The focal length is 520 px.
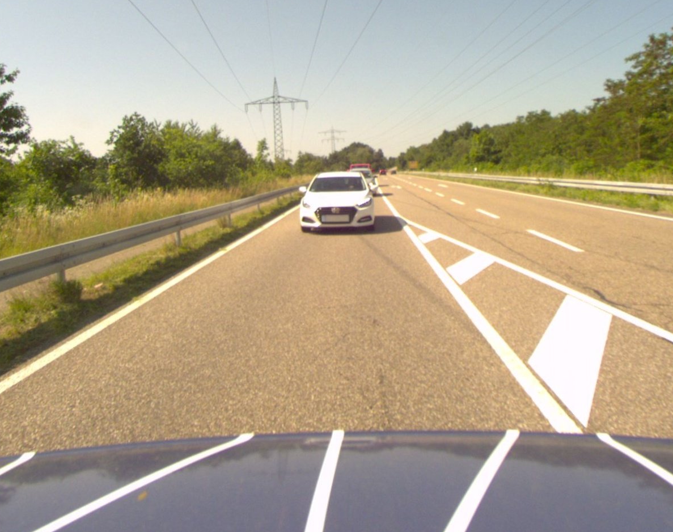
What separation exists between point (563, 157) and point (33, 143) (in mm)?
37602

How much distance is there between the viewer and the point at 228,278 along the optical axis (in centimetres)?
831

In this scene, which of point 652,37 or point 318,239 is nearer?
point 318,239

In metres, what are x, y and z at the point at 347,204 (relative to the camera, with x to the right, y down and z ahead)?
(0.31, -1.56, 12.71)

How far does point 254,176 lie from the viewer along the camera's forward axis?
39125 mm

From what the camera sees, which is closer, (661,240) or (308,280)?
(308,280)

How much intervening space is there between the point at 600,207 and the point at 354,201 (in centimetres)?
975

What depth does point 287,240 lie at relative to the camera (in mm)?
12455

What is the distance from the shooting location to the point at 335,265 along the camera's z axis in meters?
9.18

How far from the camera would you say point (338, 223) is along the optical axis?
12664mm

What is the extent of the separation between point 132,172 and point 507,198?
18108 mm

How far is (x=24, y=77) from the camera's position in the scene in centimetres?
2064

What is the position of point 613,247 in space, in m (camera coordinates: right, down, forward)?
(5.29, -0.38, 9.87)

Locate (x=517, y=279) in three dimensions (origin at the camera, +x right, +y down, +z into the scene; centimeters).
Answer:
(276, 16, 797)

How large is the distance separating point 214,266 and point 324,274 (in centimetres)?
221

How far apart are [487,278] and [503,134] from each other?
201 feet

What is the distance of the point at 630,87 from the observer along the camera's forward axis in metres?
33.6

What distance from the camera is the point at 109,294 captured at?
715 centimetres

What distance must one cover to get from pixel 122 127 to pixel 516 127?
1864 inches

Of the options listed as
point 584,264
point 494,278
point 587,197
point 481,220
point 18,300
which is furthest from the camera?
point 587,197

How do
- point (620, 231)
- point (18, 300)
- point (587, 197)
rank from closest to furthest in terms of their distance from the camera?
1. point (18, 300)
2. point (620, 231)
3. point (587, 197)

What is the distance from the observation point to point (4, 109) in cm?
2087

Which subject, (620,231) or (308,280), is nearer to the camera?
(308,280)
